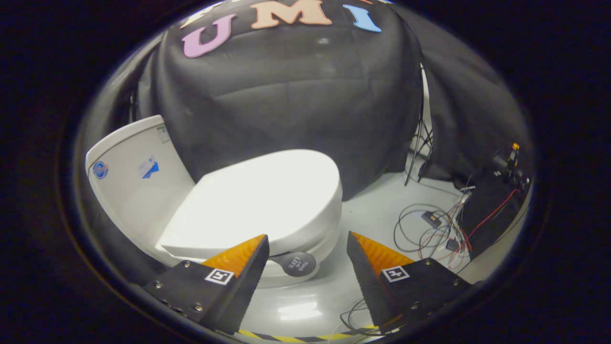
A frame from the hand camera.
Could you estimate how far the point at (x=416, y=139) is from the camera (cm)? 80.2 cm.
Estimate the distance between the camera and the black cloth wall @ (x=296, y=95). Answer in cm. 53.3 cm.
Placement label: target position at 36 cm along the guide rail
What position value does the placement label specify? 36 cm
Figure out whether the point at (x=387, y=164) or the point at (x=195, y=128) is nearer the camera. The point at (x=195, y=128).
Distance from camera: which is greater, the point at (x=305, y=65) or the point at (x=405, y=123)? The point at (x=405, y=123).
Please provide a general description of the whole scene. A wide-angle view shows a white toilet with its lid closed, standing in front of dark fabric on which large colourful letters are mounted. Two black gripper fingers with orange inner parts extend into the lower part of the view. Several loose cables lie on the pale floor to the right.
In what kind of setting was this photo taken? The photo shows an indoor area with a pale floor, enclosed by dark fabric.
